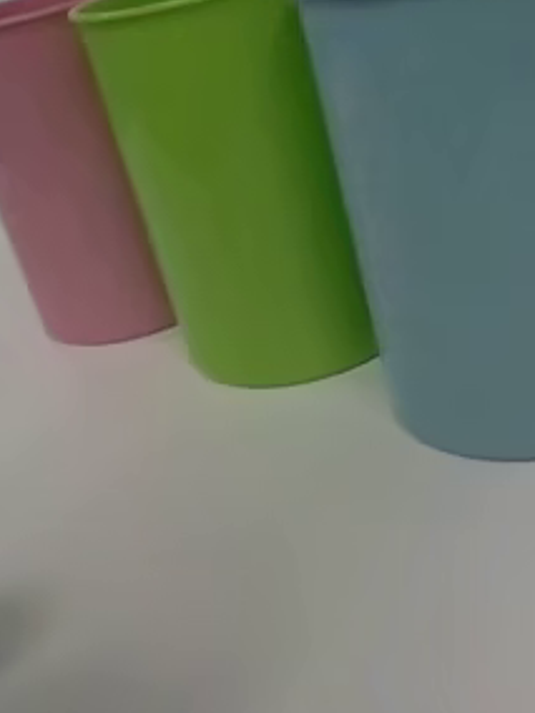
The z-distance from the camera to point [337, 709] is 355 millimetres.
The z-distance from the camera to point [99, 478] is 538 millimetres.
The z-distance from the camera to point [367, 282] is 482 millimetres.
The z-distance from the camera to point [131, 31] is 494 millimetres.
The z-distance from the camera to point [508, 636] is 366 millimetres.
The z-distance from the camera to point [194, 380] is 616 millimetres.
